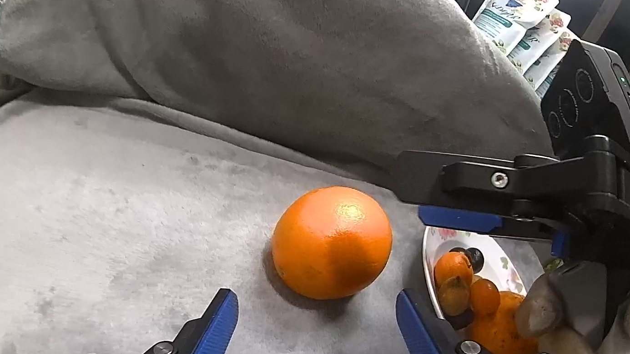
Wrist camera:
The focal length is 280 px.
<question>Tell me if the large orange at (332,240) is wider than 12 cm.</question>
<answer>no</answer>
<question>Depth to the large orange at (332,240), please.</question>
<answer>About 13.7 cm.</answer>
